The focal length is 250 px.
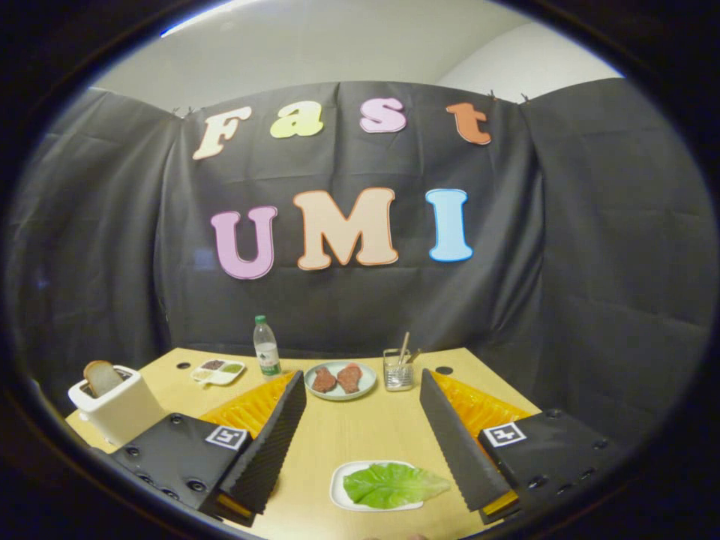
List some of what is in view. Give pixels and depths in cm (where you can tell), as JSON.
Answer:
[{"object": "pale blue plate", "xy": [340, 381], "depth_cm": 62.0}, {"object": "small white tray", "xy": [342, 492]}, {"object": "water bottle", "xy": [265, 348]}, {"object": "white toaster", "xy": [112, 404]}]

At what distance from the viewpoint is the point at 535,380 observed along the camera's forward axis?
2.723ft

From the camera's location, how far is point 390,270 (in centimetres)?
89.7

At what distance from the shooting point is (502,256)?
842 millimetres

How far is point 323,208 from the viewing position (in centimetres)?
87.9

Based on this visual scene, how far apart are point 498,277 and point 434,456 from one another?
0.773m

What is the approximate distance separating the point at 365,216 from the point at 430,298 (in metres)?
0.430

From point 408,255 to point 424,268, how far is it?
86 millimetres

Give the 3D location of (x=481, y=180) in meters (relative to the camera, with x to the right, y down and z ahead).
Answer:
(0.490, -0.426, 0.856)

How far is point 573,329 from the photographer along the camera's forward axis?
2.189ft

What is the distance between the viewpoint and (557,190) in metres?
0.711

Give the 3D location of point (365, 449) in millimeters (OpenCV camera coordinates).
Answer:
(6, 397, 353)

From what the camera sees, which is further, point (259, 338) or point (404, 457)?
point (259, 338)

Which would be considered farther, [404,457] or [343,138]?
[343,138]

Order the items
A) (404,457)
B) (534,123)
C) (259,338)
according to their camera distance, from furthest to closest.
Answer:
(534,123)
(259,338)
(404,457)

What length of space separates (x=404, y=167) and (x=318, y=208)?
37.7 cm

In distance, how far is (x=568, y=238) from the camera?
69.6 centimetres

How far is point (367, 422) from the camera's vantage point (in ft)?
1.472
